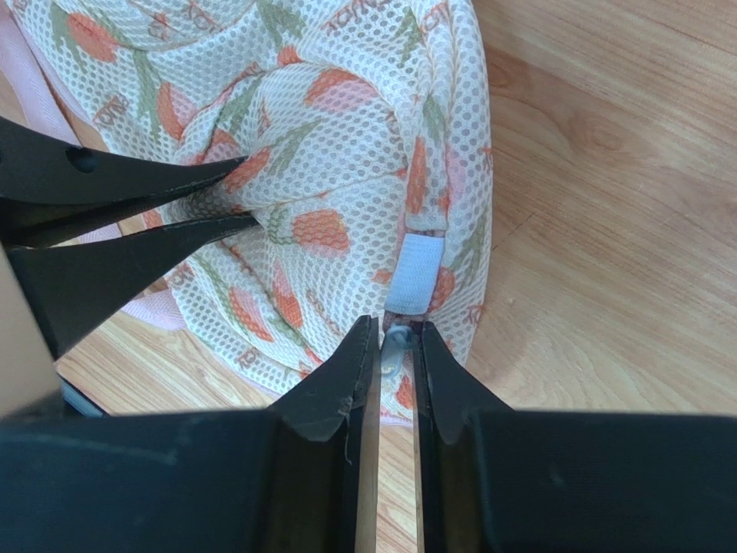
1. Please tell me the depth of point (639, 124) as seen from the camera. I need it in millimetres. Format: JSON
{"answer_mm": 149}
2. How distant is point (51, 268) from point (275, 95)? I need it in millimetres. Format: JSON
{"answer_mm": 103}
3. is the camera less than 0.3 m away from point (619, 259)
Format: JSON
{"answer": true}
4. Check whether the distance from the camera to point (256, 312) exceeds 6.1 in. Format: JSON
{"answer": true}
